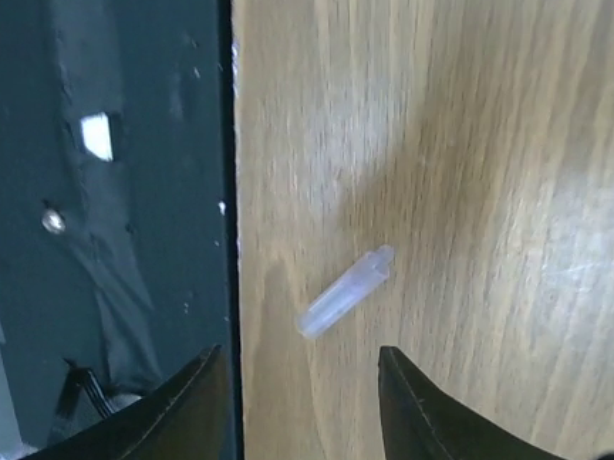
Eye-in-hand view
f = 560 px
### would 0.2 meters of forward travel leave the gripper short of the dark rail located at [151, 155]
No.

### Which way, and how far, should the hand shift sideways to be centered on the dark rail located at [151, 155]?
Left: 0.058 meters.

